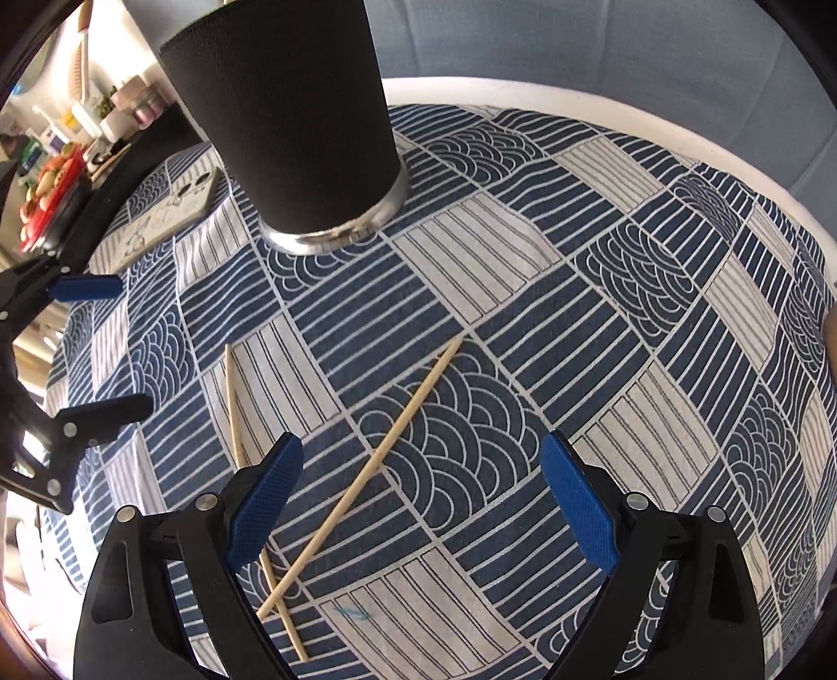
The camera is fifteen centimetres above the tabletop.
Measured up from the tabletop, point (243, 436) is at zero centimetres.
